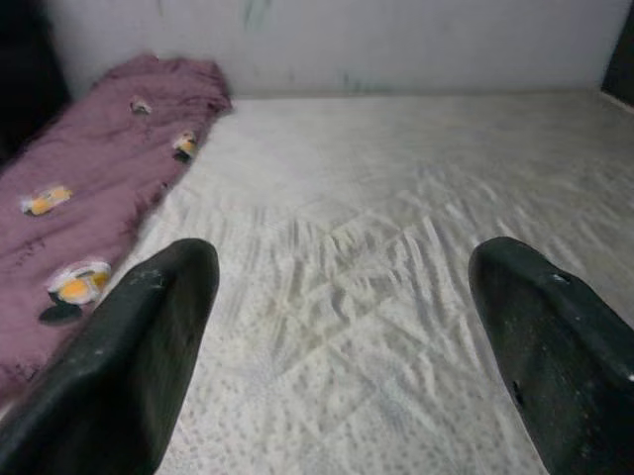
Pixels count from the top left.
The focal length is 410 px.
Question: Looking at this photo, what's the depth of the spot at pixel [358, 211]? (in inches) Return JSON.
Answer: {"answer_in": 31.1}

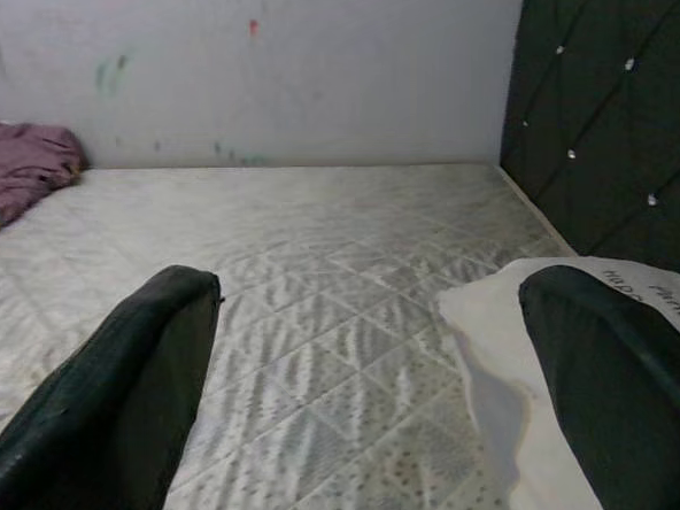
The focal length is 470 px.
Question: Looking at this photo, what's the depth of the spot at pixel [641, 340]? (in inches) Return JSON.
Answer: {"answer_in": 2.8}

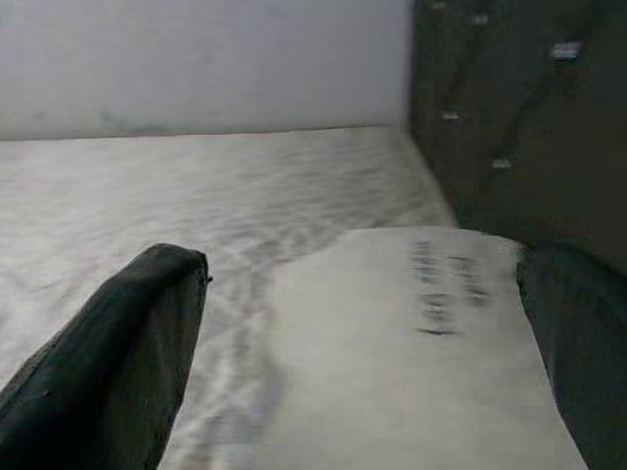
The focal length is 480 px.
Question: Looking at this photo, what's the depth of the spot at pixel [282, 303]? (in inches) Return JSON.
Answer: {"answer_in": 21.7}

